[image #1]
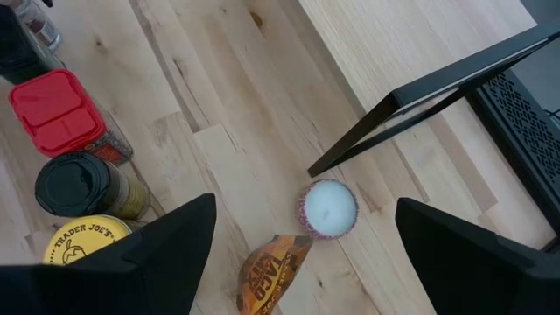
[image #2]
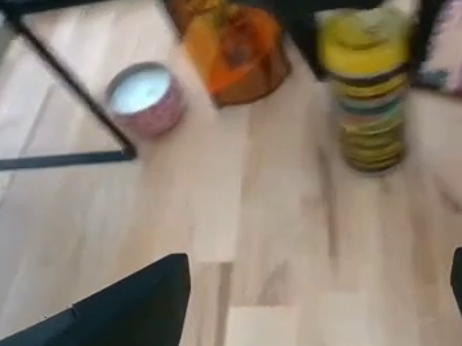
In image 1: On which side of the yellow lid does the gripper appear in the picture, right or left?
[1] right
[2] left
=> [1]
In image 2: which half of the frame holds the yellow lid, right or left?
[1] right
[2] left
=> [1]
